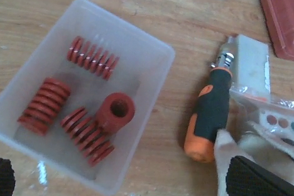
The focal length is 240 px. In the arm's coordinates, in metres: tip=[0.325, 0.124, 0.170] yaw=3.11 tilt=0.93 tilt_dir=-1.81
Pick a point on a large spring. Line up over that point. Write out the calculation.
Large spring: at (44, 106)
Going straight down, the gripper lands at: (89, 181)
Offset right in the picture ≈ -0.039 m
Offset up in the picture ≈ 0.065 m
Picture right, in the arm's axes = (cos(yaw), sin(yaw)) = (cos(3.11), sin(3.11)) = (-1.000, 0.032)
Picture up, in the arm's axes = (-sin(yaw), cos(yaw)) = (-0.032, -1.000)
Move = offset right * picture right + offset up * picture up = -0.039 * (-1.000, 0.032) + 0.065 * (-0.032, -1.000) = (0.037, -0.066) m
Goal = tip + move = (0.325, 0.124) + (0.037, -0.066) = (0.362, 0.058) m
Length of the move = sqrt(0.037^2 + (-0.066)^2) = 0.076 m
Lined up already (within 0.02 m)? 0.076 >= 0.02, so no
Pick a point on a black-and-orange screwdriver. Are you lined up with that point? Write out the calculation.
Black-and-orange screwdriver: at (209, 117)
Going straight down, the gripper lands at: (89, 181)
Offset right in the picture ≈ 0.129 m
Offset up in the picture ≈ 0.067 m
Picture right, in the arm's axes = (cos(yaw), sin(yaw)) = (cos(3.11), sin(3.11)) = (-1.000, 0.032)
Picture up, in the arm's axes = (-sin(yaw), cos(yaw)) = (-0.032, -1.000)
Move = offset right * picture right + offset up * picture up = 0.129 * (-1.000, 0.032) + 0.067 * (-0.032, -1.000) = (-0.131, -0.063) m
Goal = tip + move = (0.325, 0.124) + (-0.131, -0.063) = (0.194, 0.061) m
Length of the move = sqrt((-0.131)^2 + (-0.063)^2) = 0.145 m
Lined up (within 0.02 m)? 0.145 >= 0.02, so no
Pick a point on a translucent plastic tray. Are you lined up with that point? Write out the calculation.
Translucent plastic tray: at (153, 51)
Going straight down, the gripper lands at: (89, 181)
Offset right in the picture ≈ 0.058 m
Offset up in the picture ≈ 0.123 m
Picture right, in the arm's axes = (cos(yaw), sin(yaw)) = (cos(3.11), sin(3.11)) = (-1.000, 0.032)
Picture up, in the arm's axes = (-sin(yaw), cos(yaw)) = (-0.032, -1.000)
Move = offset right * picture right + offset up * picture up = 0.058 * (-1.000, 0.032) + 0.123 * (-0.032, -1.000) = (-0.062, -0.121) m
Goal = tip + move = (0.325, 0.124) + (-0.062, -0.121) = (0.263, 0.003) m
Length of the move = sqrt((-0.062)^2 + (-0.121)^2) = 0.136 m
Lined up (within 0.02 m)? 0.136 >= 0.02, so no
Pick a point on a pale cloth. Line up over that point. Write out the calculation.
Pale cloth: at (277, 165)
Going straight down, the gripper lands at: (89, 181)
Offset right in the picture ≈ 0.169 m
Offset up in the picture ≈ 0.016 m
Picture right, in the arm's axes = (cos(yaw), sin(yaw)) = (cos(3.11), sin(3.11)) = (-1.000, 0.032)
Picture up, in the arm's axes = (-sin(yaw), cos(yaw)) = (-0.032, -1.000)
Move = offset right * picture right + offset up * picture up = 0.169 * (-1.000, 0.032) + 0.016 * (-0.032, -1.000) = (-0.170, -0.011) m
Goal = tip + move = (0.325, 0.124) + (-0.170, -0.011) = (0.155, 0.113) m
Length of the move = sqrt((-0.170)^2 + (-0.011)^2) = 0.170 m
Lined up already (within 0.02 m)? 0.170 >= 0.02, so no
